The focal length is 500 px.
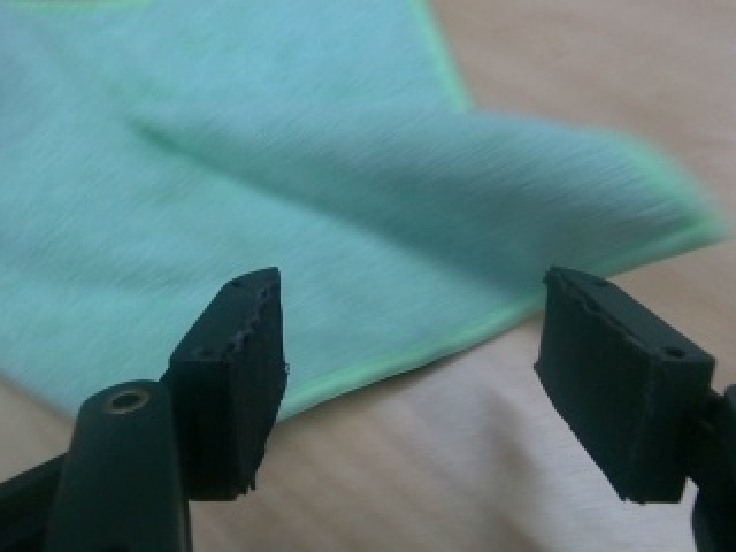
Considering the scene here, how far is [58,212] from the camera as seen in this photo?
0.192 meters

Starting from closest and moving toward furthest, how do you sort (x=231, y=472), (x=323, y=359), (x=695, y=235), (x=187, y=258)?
(x=231, y=472)
(x=695, y=235)
(x=323, y=359)
(x=187, y=258)

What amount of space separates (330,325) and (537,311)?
6.3cm

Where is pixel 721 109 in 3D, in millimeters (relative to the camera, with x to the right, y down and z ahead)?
(130, -62, 182)

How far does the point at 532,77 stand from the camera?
0.658ft

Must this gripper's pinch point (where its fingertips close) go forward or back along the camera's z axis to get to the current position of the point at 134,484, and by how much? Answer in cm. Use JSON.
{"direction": "back", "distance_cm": 6.0}

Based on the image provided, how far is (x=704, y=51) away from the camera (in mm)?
197

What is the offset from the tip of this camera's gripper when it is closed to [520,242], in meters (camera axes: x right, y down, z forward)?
(0.033, -0.016, 0.024)

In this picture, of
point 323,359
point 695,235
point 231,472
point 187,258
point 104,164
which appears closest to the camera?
point 231,472

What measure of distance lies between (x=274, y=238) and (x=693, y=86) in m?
0.169

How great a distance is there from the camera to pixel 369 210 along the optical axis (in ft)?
0.547

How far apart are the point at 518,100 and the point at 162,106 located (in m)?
0.144

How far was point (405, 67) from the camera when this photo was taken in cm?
21.1

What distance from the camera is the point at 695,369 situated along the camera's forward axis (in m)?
0.068

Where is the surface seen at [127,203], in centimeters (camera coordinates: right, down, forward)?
(-9.2, -2.8, 19.0)

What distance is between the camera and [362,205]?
0.167m

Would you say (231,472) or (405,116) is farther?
(405,116)

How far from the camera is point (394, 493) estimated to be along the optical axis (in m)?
0.132

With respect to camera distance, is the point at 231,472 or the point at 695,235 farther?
the point at 695,235

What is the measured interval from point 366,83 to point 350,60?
0.017 m

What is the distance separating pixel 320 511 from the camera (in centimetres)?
13.2

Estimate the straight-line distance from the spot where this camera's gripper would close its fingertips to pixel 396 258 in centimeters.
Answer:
5.4

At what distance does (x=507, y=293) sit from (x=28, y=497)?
0.127 meters

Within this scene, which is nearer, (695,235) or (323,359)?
(695,235)

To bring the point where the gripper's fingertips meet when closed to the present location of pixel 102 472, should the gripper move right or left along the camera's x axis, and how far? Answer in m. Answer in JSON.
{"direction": "left", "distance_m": 0.038}

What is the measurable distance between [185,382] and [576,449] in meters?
0.107

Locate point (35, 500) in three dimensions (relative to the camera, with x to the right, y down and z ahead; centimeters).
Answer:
(-4.1, 2.8, 6.1)
